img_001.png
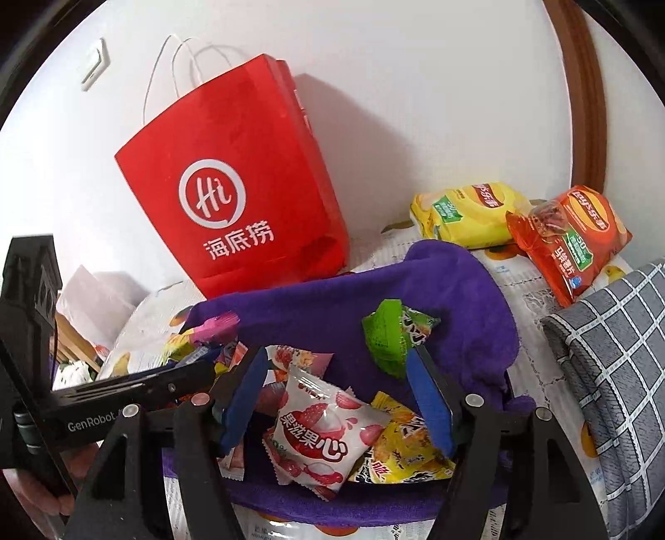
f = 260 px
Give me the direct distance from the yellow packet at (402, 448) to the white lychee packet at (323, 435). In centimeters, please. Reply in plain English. roughly 5.0 centimeters
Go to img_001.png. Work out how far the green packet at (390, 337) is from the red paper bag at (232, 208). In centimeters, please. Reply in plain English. I'd say 21.2 centimeters.
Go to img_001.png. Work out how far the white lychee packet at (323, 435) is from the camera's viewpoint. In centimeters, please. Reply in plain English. Approximately 13.1 centimeters.
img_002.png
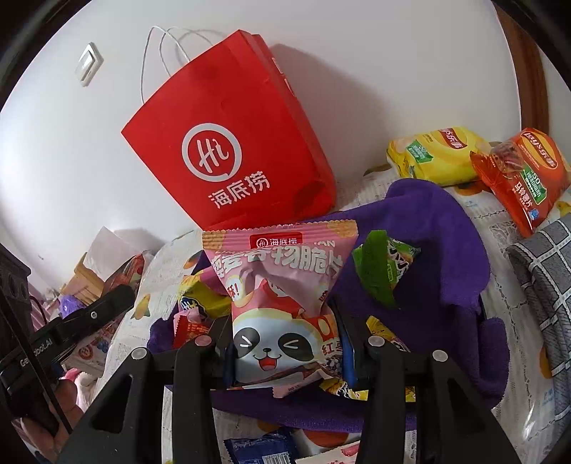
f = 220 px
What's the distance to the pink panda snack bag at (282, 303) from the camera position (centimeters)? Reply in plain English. Looks like 8.0 centimeters.
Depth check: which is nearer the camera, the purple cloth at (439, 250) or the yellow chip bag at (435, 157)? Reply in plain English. The closer one is the purple cloth.
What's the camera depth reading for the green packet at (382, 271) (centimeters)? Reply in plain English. Close to 14.9 centimeters.
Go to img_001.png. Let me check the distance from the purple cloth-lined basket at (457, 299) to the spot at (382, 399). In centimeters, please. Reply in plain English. About 10.7 centimeters apart.
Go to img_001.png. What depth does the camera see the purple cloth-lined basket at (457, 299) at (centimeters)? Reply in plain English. 20.7 centimeters, roughly.
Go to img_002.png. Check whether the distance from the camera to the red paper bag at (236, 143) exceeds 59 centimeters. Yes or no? No
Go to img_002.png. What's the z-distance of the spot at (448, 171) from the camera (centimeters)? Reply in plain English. About 21.6 centimeters.
